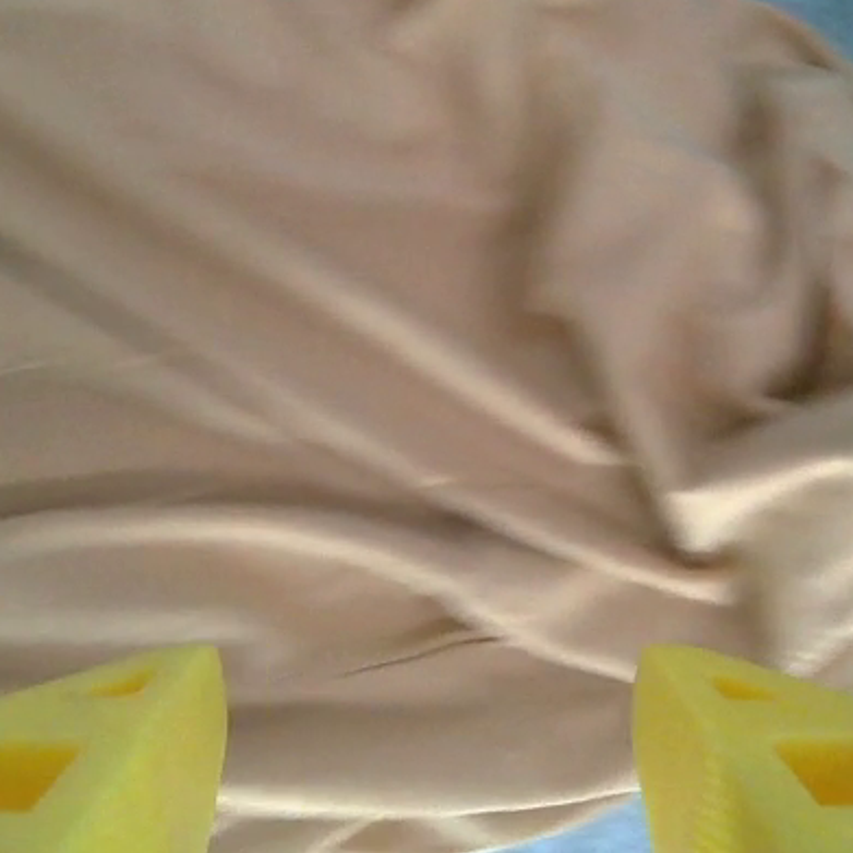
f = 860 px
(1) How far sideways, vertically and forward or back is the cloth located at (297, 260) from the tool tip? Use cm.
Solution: left 3.3 / up 0.4 / forward 13.7
